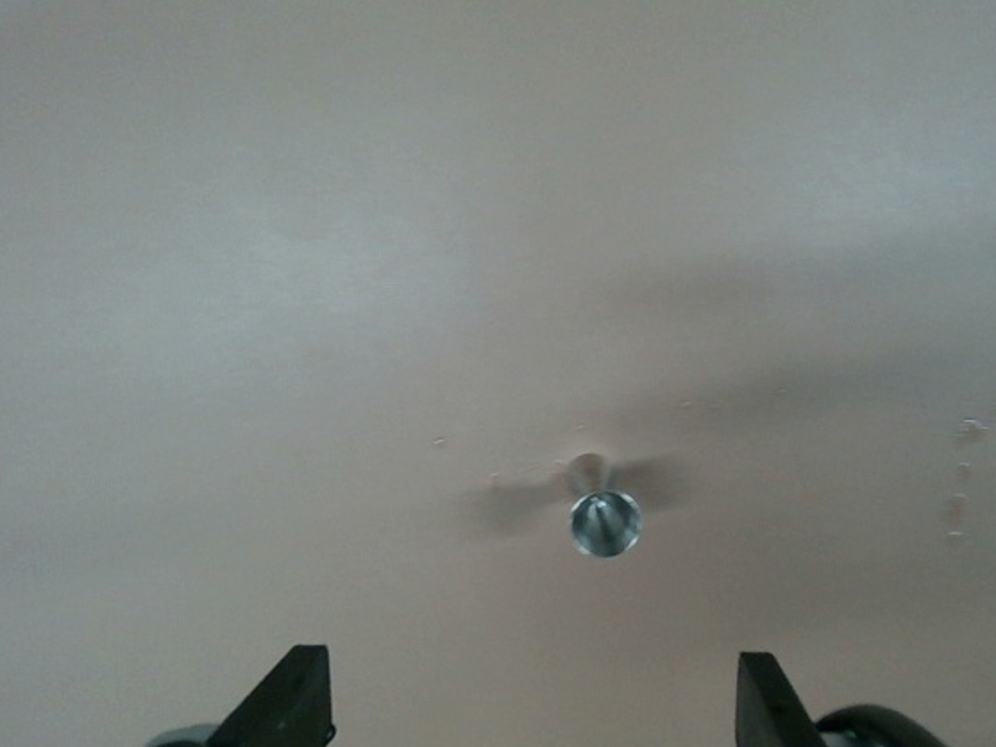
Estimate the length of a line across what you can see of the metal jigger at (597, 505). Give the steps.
Physical size ≈ 4.3 cm
Edge pixels: (572, 508), (635, 502)
Size in the image = √((635 - 572)² + (508 - 502)²) = 63 px
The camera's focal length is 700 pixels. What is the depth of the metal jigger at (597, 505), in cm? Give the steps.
Depth = focal length × physical size / size in the image = 700 × 4.3 / 63 = 47.8 cm
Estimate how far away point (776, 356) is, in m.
0.568
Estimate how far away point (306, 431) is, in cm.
55.0
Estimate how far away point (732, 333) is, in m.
0.561
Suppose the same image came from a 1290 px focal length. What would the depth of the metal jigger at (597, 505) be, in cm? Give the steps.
Depth = focal length × physical size / size in the image = 1290 × 4.3 / 63 = 88.0 cm
